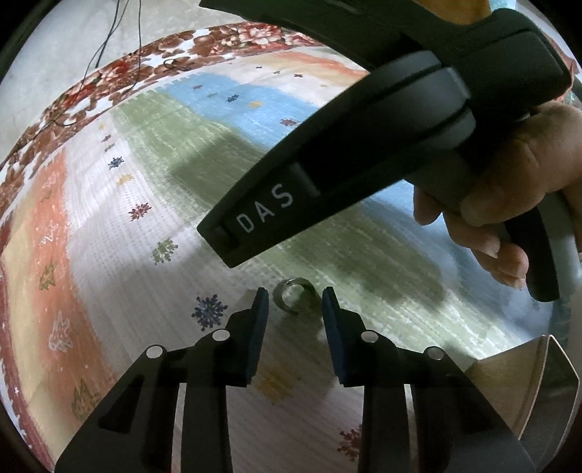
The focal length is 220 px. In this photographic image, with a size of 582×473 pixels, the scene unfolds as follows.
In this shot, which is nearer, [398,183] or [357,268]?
[357,268]

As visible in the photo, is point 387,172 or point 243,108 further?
point 243,108

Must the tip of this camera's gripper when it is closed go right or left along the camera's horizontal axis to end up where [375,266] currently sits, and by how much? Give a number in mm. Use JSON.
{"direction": "right", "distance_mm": 56}

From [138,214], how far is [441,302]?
252mm

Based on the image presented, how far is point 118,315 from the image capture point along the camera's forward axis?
113 millimetres

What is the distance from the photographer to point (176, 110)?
261mm

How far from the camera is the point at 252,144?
212 millimetres

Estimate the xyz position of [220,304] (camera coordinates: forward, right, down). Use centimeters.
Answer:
(12.6, -4.5, 3.8)

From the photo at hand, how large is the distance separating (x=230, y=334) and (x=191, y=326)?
5.6cm

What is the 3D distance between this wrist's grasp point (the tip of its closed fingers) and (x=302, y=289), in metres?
0.008

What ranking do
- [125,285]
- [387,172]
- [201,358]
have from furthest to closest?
[125,285] → [201,358] → [387,172]

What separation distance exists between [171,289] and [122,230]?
0.262 feet

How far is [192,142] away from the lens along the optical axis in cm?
21.5

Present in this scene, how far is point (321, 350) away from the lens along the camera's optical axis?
11.6 centimetres

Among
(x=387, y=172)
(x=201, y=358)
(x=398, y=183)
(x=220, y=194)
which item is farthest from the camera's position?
(x=398, y=183)

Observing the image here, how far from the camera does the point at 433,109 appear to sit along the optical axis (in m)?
0.031

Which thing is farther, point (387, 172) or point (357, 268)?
point (357, 268)

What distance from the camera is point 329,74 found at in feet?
1.178

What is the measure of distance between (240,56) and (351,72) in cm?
30.8

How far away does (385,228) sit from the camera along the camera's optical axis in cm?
16.4

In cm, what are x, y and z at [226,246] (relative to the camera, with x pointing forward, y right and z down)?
(7.0, -2.2, 0.2)

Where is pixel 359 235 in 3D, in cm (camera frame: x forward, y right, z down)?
(15.9, 4.8, -0.4)

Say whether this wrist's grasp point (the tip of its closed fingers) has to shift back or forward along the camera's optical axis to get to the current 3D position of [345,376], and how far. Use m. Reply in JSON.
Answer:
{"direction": "back", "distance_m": 0.067}

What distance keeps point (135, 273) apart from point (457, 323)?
9.36 inches

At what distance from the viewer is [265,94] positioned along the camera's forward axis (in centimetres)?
28.3

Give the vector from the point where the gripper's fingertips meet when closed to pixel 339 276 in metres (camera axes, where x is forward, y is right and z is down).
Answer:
(0.011, 0.029, -0.012)

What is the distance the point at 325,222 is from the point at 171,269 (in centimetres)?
11.5
